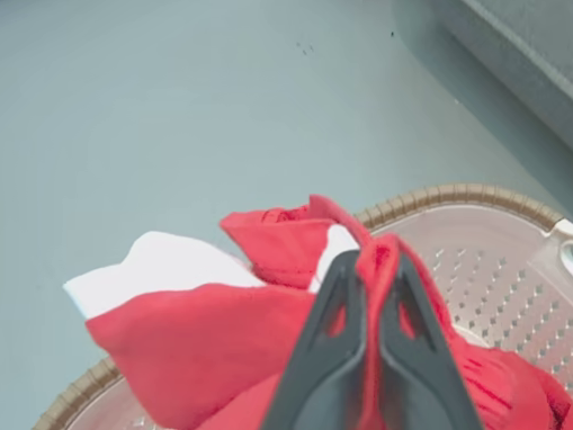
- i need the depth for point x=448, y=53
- around 0.545 metres
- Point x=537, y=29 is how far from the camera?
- around 0.362 metres
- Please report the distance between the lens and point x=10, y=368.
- around 0.429 metres
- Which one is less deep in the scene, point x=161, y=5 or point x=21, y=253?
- point x=21, y=253
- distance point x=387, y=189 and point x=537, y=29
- around 0.172 metres
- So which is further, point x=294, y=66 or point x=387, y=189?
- point x=294, y=66
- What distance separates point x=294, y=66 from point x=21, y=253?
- around 0.295 metres
